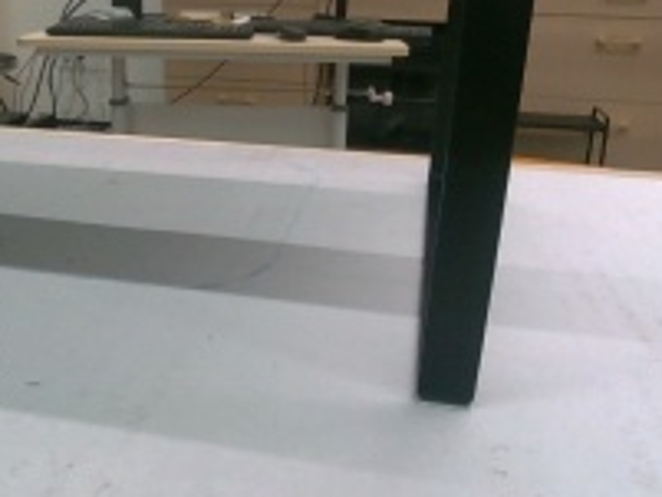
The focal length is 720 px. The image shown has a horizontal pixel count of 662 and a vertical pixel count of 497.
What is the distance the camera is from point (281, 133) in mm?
1866

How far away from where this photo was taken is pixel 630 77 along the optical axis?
6.971 ft

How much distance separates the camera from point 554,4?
2098mm

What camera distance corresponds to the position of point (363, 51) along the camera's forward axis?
143.4cm

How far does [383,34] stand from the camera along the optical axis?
5.269ft

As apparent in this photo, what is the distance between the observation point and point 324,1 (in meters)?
2.280

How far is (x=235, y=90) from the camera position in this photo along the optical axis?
8.094 feet

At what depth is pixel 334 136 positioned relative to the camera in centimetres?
182.2
